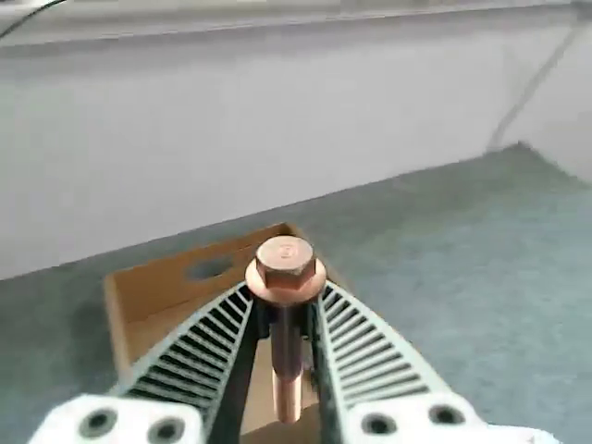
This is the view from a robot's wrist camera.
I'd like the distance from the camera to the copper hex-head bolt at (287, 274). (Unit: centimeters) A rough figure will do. 10 cm.
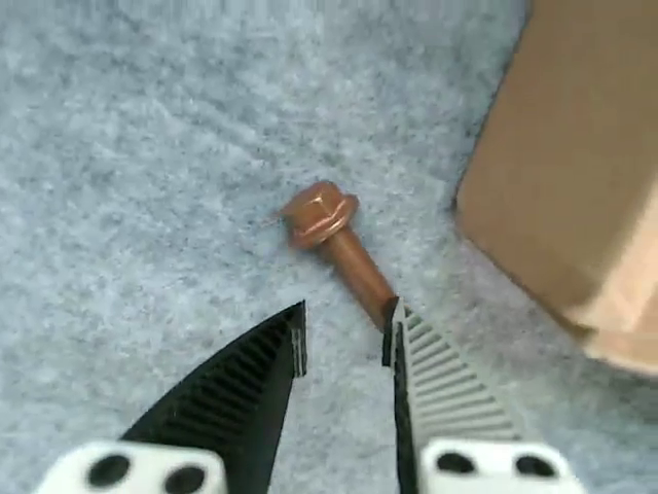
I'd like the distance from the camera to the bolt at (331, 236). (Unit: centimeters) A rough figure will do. 12 cm.
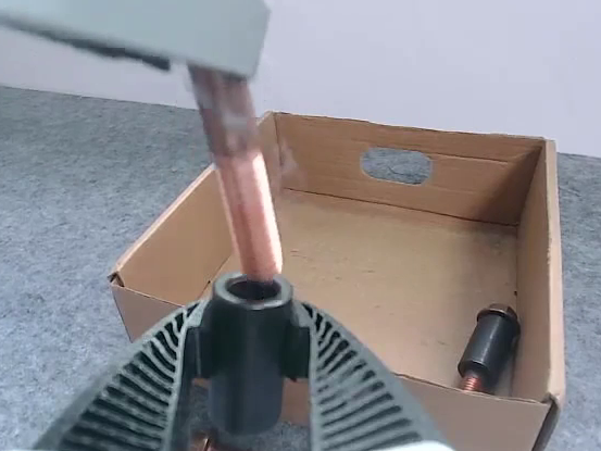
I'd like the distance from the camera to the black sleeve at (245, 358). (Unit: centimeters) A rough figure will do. 11 cm.
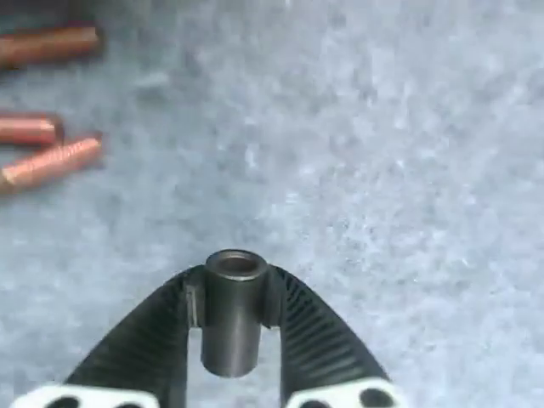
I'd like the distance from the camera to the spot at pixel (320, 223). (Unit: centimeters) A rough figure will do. 13 cm.
